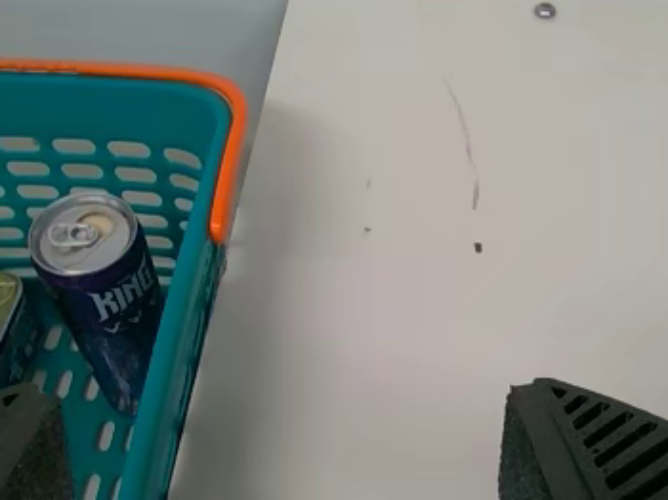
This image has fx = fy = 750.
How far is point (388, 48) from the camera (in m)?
0.471
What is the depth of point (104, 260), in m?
0.367
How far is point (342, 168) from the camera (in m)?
0.415
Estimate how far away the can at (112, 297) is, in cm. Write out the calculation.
True size ≈ 5.2 cm
Opposite edges: (66, 321), (154, 277)
Size in pixels = √((154 − 66)² + (321 − 277)²) = 98 px
Distance from the camera = focal length × true size ÷ size in pixels = 750 × 5.2 ÷ 98 = 39.8 cm
